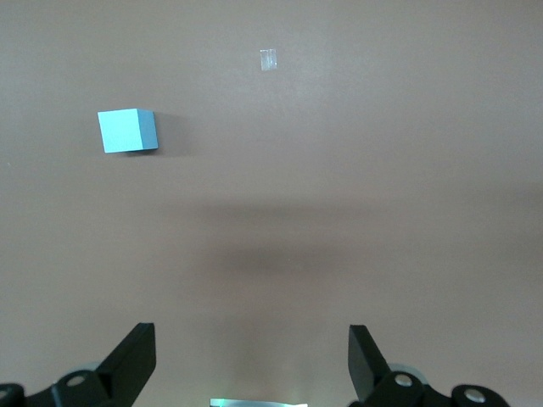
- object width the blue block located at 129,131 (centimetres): 7.7
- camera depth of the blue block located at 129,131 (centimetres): 48.4
